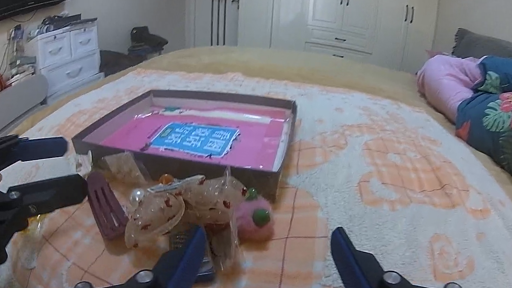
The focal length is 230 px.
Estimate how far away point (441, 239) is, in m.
0.19
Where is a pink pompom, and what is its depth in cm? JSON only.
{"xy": [248, 230], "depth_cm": 18.5}
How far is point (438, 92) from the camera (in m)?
0.62
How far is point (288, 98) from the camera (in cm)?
49.0
